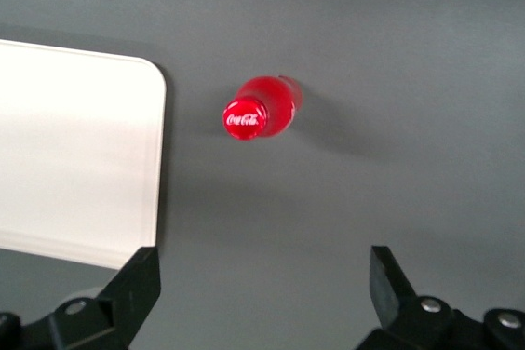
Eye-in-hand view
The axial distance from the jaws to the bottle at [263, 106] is 9.5 cm.
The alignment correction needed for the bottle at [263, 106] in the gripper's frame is 0.4 cm to the left and 5.7 cm up.
